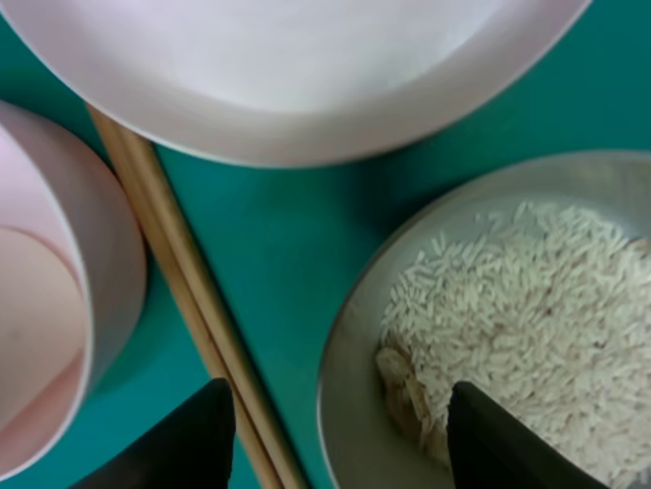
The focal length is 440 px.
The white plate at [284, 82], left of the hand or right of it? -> Going by the photo, left.
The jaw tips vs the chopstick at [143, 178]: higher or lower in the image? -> The jaw tips are lower in the image.
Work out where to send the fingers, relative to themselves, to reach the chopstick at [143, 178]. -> 6.4 centimeters to the left, 3.1 centimeters up and 6.7 centimeters forward, gripper frame.
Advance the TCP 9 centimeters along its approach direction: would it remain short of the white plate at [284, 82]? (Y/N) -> N
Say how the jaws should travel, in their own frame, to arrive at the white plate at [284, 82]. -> The TCP reaches the white plate at [284, 82] after a tool-frame translation of 1.7 centimeters to the left, 6.0 centimeters up and 6.9 centimeters forward.
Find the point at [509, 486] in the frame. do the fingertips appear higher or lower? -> In the frame, the fingertips appear higher than the point at [509, 486].
